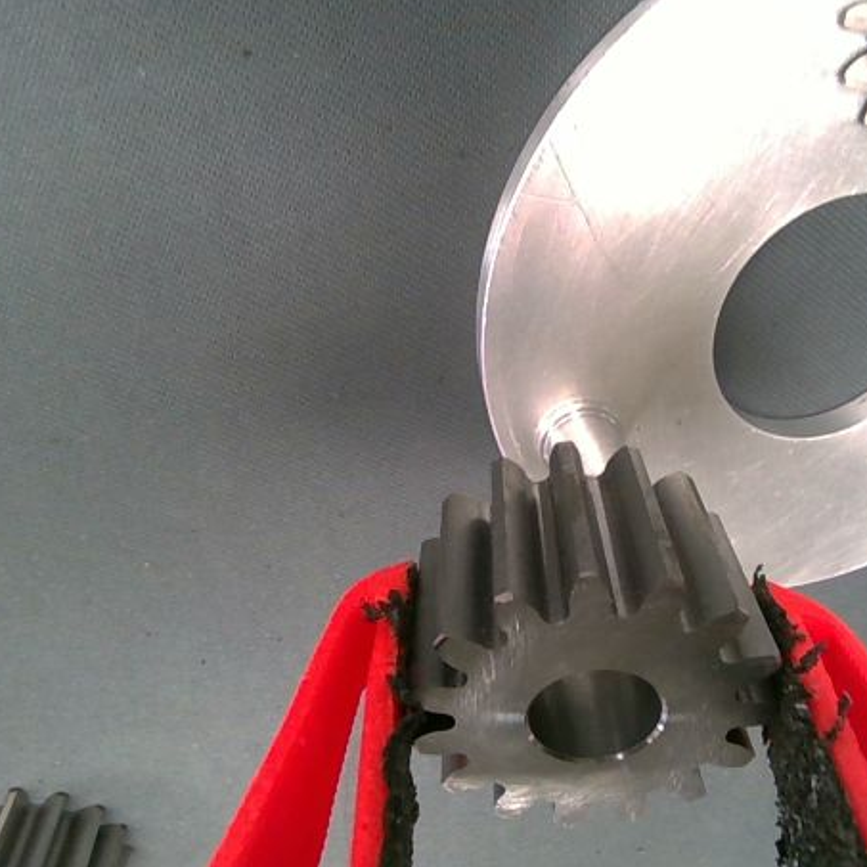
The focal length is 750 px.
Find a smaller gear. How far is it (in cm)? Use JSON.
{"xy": [586, 649], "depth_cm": 7.7}
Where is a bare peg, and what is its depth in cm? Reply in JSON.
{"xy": [578, 423], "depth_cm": 14.4}
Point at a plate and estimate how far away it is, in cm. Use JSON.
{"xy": [651, 236], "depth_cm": 13.0}
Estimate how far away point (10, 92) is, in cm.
10.9
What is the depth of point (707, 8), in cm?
11.3
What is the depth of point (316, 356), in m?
0.139
